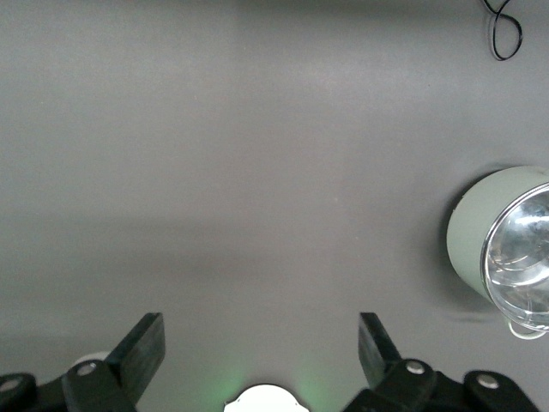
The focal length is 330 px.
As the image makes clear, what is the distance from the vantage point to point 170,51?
22.02 inches

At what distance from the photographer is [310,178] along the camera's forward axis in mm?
605

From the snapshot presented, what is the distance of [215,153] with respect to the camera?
0.597 m

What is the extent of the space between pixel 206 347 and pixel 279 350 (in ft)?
0.498

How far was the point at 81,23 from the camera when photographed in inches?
21.68

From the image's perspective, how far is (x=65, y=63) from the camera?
56.5 centimetres

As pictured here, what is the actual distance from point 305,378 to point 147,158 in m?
0.550

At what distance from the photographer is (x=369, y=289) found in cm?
65.3

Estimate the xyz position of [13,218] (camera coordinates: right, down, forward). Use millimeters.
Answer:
(-505, 21, 630)

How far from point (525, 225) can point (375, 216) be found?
24.8 centimetres

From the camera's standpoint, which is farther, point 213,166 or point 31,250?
point 31,250

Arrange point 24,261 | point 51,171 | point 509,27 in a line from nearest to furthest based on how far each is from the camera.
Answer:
point 509,27, point 51,171, point 24,261

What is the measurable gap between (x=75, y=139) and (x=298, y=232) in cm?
44.0

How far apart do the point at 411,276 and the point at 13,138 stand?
0.786m

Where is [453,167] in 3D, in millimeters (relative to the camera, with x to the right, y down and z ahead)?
(320, -71, 597)

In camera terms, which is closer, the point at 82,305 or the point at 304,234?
the point at 304,234

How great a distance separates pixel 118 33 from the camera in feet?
1.815

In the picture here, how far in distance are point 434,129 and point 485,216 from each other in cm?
17.3

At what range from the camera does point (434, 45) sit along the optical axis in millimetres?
551

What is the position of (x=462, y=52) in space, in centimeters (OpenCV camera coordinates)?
(31.3, -26.0, 55.3)

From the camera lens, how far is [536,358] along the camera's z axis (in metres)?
0.683

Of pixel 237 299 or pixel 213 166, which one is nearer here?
pixel 213 166

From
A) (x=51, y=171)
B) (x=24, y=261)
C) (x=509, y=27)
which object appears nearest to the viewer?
(x=509, y=27)
